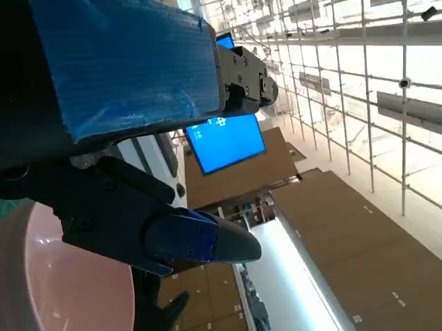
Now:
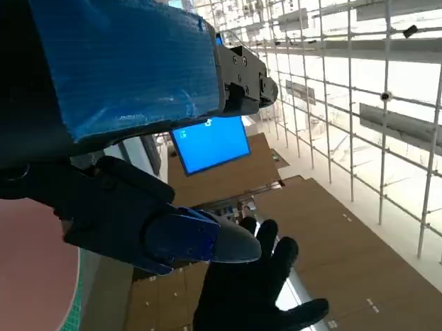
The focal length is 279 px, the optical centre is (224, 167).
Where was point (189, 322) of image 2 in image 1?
[213, 319]
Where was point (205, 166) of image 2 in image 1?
[221, 165]
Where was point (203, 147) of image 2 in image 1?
[219, 146]
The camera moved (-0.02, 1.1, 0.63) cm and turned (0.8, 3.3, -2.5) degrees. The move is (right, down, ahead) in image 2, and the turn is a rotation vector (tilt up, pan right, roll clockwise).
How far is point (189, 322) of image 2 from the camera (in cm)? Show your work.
Match in image 1: (213, 319)
Lens distortion: small
Corrected for the turn = (213, 319) rotated by (-0.8, -3.3, 2.5) degrees = (190, 324)
Disparity in y = 324 − 322 = 2 px, too small to triangulate
Estimated depth ≈ 216.9 cm
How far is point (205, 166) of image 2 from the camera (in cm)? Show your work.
Match in image 1: (221, 165)
Lens distortion: small
Corrected for the turn = (221, 165) rotated by (-0.8, -3.3, 2.5) degrees = (205, 168)
Disparity in y = 168 − 166 = 2 px, too small to triangulate
Estimated depth ≈ 135.3 cm
